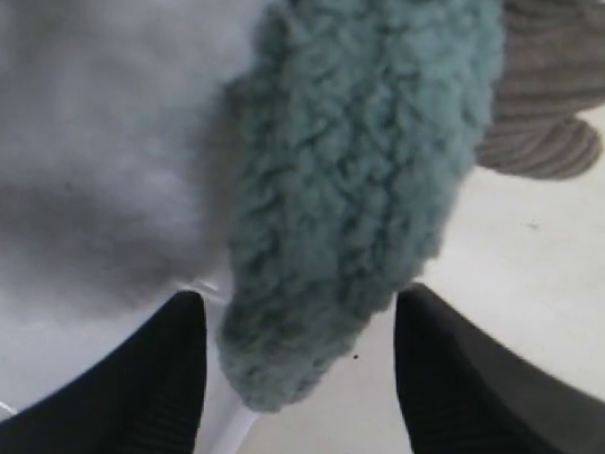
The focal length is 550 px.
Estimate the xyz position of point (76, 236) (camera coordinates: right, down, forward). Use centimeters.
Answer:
(-7.7, 0.3, 18.8)

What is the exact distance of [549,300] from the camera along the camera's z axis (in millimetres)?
216

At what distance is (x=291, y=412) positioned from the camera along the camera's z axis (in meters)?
0.20

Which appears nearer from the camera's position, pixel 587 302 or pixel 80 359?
pixel 80 359

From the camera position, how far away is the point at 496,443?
0.07m

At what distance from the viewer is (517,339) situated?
215mm

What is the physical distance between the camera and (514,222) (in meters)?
0.21

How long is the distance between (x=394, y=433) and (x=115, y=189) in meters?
0.13

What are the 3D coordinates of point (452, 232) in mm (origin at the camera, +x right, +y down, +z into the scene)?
(55, 2, 209)

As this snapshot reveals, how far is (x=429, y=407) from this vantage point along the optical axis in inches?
3.86

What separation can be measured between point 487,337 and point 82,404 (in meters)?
0.06

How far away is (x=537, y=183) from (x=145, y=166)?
0.470 feet

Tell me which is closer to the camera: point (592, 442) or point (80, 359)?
point (592, 442)

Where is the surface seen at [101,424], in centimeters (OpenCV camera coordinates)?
(-2.4, 2.3, 6.6)

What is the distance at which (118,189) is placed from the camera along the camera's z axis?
0.607 feet

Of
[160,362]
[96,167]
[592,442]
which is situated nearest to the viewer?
[592,442]

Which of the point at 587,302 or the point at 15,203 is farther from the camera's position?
the point at 587,302

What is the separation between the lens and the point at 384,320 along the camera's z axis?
20.8 cm

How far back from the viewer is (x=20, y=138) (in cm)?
17.8

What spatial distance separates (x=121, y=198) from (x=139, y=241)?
0.053 ft

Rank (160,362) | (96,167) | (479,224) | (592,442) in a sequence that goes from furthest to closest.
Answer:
(479,224), (96,167), (160,362), (592,442)
